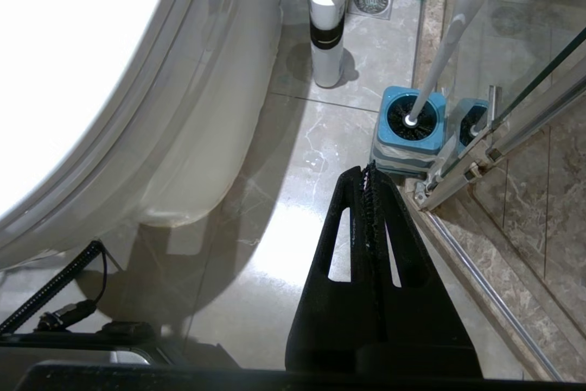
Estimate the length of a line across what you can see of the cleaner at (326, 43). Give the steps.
Real size ≈ 5.3 cm
Opposite edges: (311, 43), (342, 43)
Size in the image = 342 − 311 = 31 px
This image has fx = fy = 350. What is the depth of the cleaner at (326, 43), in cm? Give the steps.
Distance = focal length × real size / size in the image = 350 × 5.3 / 31 = 59.8 cm
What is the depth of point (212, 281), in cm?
64.3
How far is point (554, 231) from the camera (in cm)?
60.6
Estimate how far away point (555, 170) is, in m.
0.642
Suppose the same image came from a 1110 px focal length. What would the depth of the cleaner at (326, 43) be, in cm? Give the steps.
Distance = focal length × real size / size in the image = 1110 × 5.3 / 31 = 189.8 cm
